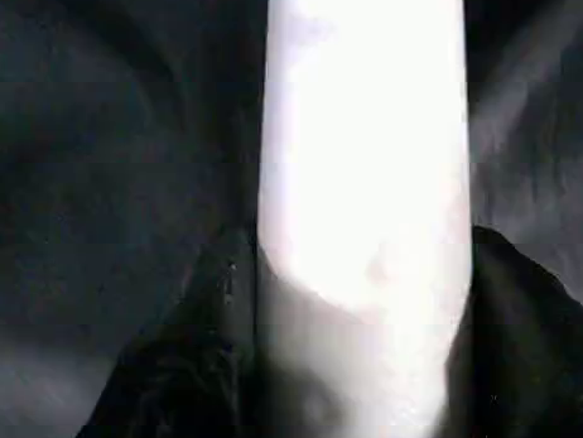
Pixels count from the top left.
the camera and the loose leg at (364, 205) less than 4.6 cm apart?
no
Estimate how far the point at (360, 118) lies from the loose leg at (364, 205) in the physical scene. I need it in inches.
roughly 0.6 in
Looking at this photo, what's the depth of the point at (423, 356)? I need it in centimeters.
roughly 7.7 cm
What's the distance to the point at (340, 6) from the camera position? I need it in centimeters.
roughly 8.7 cm
